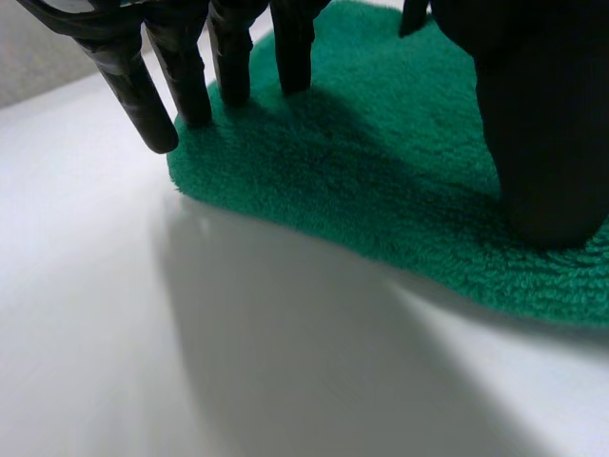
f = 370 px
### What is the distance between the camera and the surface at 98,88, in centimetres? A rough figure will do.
50 centimetres

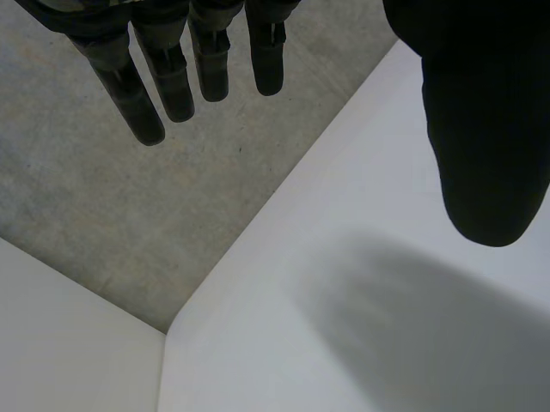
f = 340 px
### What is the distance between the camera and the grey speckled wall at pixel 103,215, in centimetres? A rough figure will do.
58 centimetres

